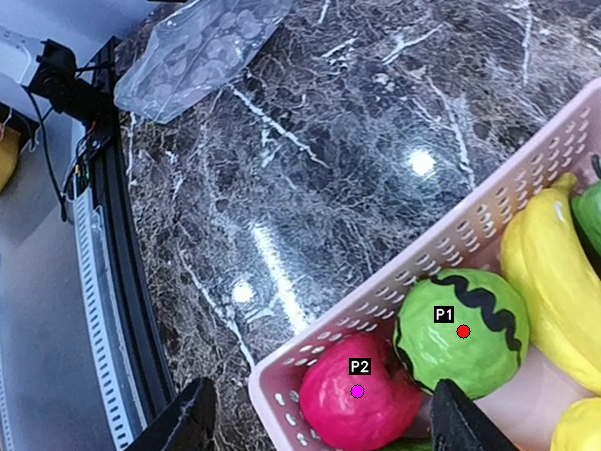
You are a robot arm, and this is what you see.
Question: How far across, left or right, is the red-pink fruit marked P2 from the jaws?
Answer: Right: 19 millimeters.

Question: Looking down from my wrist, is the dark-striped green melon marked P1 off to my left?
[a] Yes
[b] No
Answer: b

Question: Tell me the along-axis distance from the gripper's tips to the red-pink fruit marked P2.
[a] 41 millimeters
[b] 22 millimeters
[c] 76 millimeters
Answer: c

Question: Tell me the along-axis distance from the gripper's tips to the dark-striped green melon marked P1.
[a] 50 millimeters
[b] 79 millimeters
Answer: b

